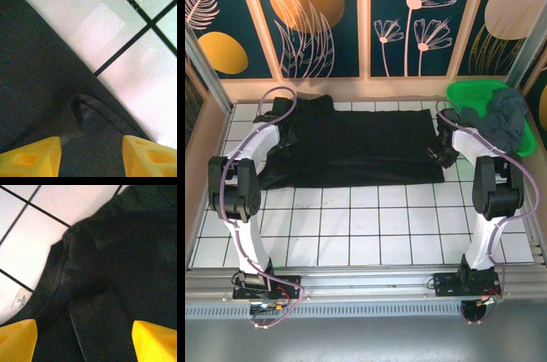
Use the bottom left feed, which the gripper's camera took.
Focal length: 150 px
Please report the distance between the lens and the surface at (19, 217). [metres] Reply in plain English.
Roughly 0.200 metres.
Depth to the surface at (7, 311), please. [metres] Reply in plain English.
0.185 metres, roughly.
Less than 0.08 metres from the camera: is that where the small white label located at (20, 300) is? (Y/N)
N
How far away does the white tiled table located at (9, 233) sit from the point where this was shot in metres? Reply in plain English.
Estimated at 0.197 metres.
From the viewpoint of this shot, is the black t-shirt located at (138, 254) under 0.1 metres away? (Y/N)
N
